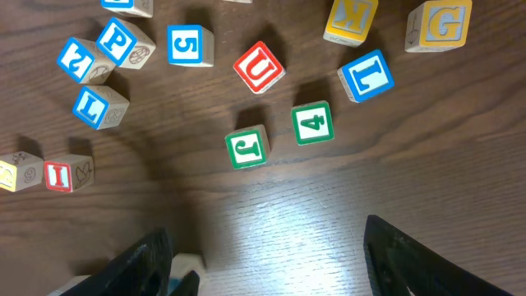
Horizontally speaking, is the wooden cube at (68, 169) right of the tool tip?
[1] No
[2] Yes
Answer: 1
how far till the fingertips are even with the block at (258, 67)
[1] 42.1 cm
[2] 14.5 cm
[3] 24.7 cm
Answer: 2
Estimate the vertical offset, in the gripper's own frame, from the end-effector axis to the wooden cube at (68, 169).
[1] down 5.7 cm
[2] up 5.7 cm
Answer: 1
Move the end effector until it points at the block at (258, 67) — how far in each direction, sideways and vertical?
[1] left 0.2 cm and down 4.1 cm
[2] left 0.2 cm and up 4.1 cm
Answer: 2
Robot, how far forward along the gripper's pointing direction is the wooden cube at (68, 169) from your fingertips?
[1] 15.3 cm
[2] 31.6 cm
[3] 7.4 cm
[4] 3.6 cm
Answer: 1
